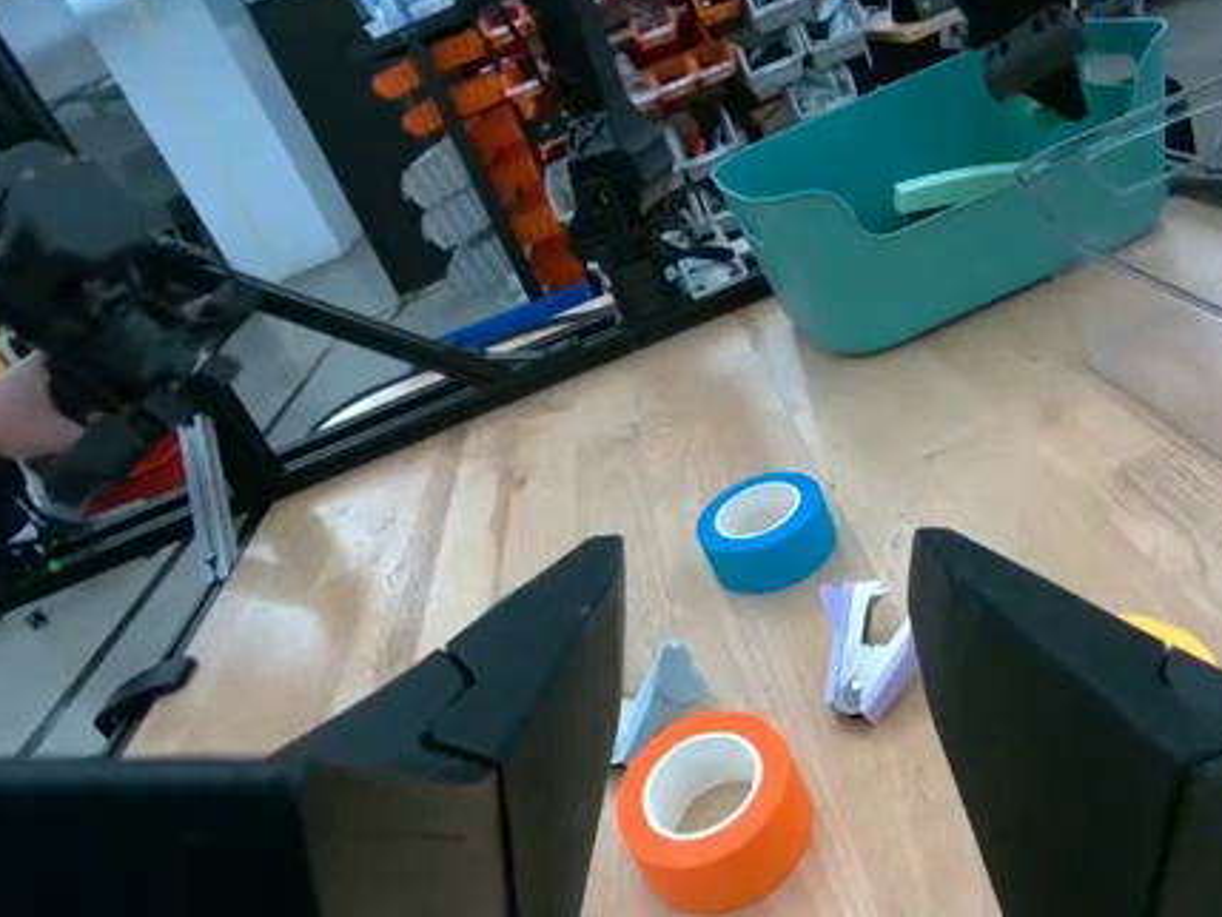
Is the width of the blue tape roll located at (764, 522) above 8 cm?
No.
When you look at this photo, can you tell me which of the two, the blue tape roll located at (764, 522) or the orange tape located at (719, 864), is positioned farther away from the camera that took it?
blue tape roll
